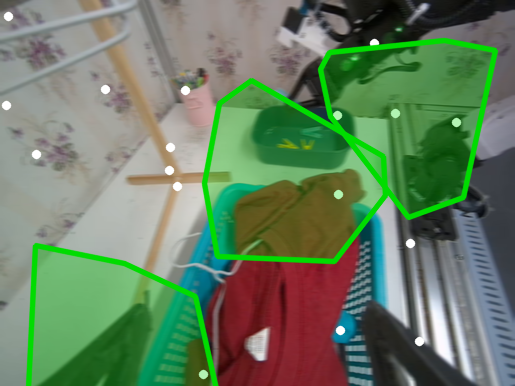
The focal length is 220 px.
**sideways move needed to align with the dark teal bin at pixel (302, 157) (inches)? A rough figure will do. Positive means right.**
4

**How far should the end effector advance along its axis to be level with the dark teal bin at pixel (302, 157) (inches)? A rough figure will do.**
17

